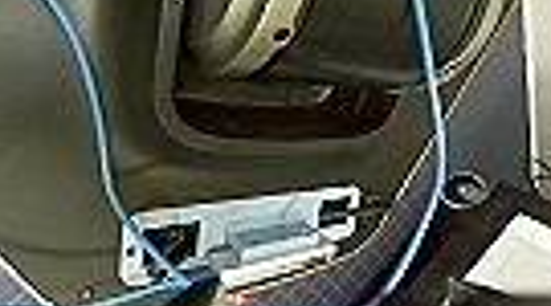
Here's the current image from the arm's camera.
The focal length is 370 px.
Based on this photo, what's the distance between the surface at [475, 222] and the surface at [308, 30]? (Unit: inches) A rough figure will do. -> Estimated: 41 in.
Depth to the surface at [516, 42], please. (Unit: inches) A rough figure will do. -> Roughly 44 in.
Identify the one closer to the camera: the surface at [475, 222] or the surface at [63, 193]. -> That would be the surface at [63, 193].
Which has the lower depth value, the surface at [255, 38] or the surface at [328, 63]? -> Going with the surface at [255, 38].
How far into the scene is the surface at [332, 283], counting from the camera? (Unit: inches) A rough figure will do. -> Around 41 in.
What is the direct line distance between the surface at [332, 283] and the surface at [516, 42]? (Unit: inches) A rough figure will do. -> I get 36 in.
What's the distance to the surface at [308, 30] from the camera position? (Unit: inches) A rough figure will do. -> It's roughly 6 in from the lens.
